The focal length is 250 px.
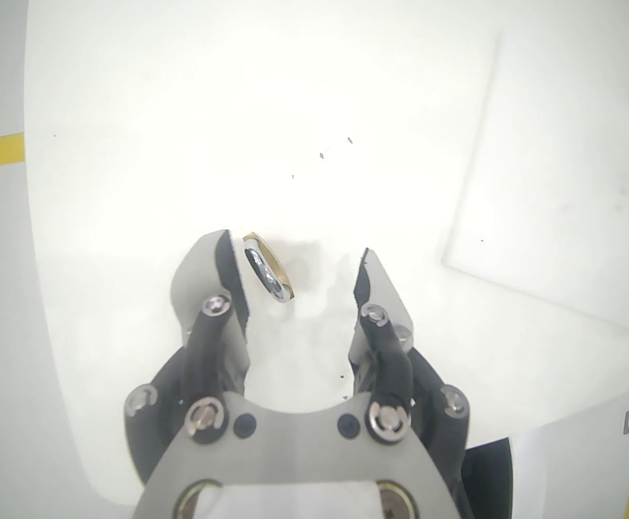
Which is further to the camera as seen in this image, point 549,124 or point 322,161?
point 549,124

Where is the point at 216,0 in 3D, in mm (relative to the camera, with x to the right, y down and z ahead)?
(-67, -180, 154)

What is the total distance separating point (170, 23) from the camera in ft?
0.495

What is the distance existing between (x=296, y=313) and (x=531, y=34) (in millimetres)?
301

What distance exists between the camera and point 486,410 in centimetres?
20.4

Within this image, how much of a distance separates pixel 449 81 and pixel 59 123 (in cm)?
27.6

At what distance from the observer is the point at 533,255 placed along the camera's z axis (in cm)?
19.9

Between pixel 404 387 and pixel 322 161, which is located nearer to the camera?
pixel 404 387

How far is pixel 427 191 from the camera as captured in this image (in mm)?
183

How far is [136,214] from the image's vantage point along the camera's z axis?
0.509 ft

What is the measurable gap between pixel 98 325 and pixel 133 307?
0.089 ft

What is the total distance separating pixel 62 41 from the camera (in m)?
0.139

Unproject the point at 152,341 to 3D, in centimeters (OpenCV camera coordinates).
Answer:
(-11.0, 5.6, 16.1)

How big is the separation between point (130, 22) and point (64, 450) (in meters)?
0.310

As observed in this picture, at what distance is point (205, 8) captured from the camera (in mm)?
154

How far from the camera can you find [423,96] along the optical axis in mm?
179

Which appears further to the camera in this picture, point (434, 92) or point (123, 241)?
point (434, 92)
